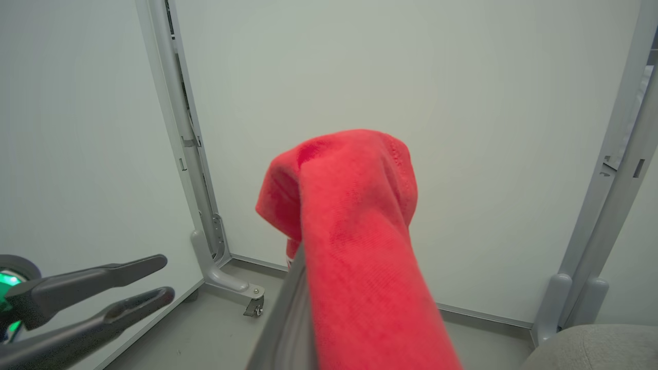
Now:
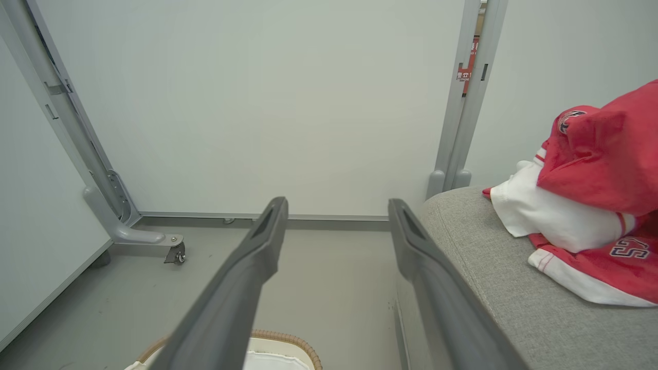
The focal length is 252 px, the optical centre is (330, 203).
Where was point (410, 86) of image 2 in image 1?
[538, 176]
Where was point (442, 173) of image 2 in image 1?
[568, 279]
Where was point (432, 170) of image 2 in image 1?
[555, 272]
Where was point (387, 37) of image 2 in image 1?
[515, 124]
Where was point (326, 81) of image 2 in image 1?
[435, 163]
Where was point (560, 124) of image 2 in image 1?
out of view
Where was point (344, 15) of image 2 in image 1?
[467, 100]
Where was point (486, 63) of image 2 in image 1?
[642, 159]
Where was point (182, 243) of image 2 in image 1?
[262, 297]
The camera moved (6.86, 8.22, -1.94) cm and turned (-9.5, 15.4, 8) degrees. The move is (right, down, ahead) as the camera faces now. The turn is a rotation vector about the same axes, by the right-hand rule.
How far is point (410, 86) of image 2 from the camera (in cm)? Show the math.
In image 1: (538, 176)
Lens distortion: small
Corrected for the turn = (538, 176) rotated by (9.5, -15.4, -8) degrees = (441, 119)
Disparity in y = 119 - 86 = 33 px
Pixels from centre = 119 - 203 = -84 px
Depth = (focal length * move down - pixels from centre * move ahead) / disparity = (252 * 8.22 - (-84) * (-1.94)) / 33 = (2071.44 - 162.96) / 33 = 1908.48 / 33 = 57.8 cm
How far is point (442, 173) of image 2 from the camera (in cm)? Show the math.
In image 1: (568, 279)
Lens distortion: too large to triangulate
Depth by eye: about 68.5 cm
